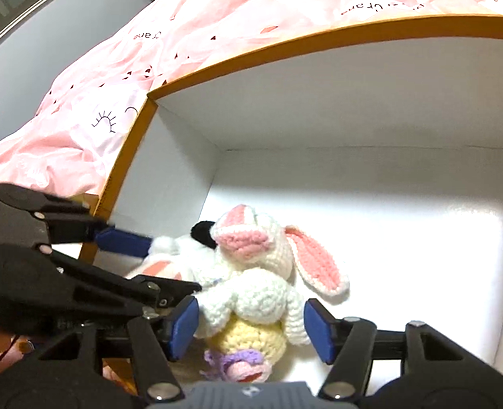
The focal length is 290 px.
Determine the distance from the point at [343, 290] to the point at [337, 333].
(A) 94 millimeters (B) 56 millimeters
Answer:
(A)
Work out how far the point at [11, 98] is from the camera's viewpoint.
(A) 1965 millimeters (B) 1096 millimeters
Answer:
(B)
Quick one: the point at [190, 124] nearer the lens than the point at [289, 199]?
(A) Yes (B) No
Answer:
(B)
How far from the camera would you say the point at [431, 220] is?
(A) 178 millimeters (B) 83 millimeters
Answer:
(A)
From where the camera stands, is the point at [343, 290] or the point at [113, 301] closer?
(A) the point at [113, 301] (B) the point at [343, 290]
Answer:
(A)
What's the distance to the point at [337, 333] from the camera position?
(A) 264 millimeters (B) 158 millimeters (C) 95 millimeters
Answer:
(C)
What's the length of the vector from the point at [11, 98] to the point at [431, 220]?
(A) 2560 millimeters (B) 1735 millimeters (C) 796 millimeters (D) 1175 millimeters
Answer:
(B)
